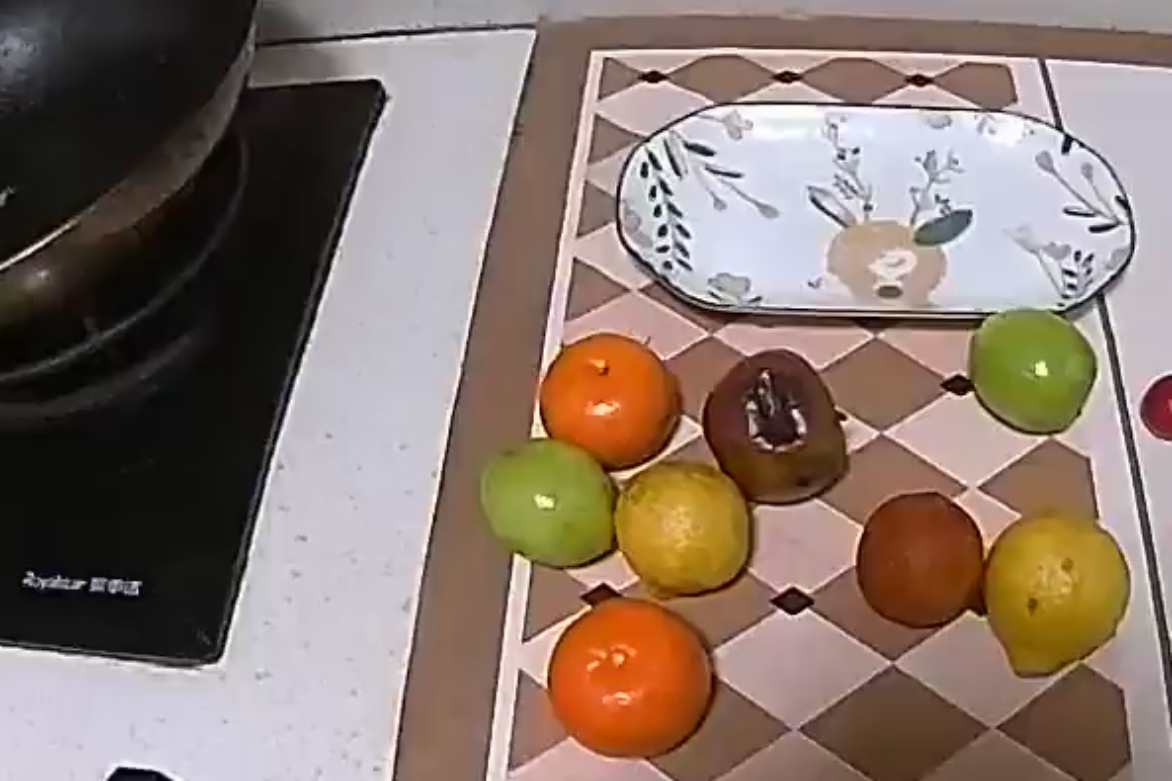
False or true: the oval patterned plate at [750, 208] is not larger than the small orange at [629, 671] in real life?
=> False
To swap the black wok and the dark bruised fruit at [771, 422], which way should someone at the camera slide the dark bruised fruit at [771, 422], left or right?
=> Left
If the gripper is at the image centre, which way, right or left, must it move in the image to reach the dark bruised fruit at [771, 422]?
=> Right
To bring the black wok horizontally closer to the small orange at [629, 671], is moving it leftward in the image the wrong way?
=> Yes
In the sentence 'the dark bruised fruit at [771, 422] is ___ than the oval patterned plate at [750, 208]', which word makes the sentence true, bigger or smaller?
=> Smaller
